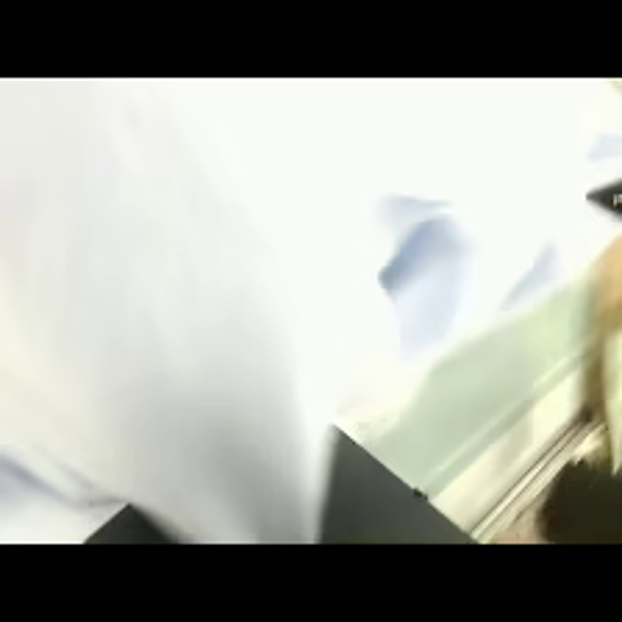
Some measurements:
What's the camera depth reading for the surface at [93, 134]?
23.7 cm

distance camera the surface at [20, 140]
21.8 cm

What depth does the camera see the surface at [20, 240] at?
22.6 cm

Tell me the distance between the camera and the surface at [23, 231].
22.7 cm

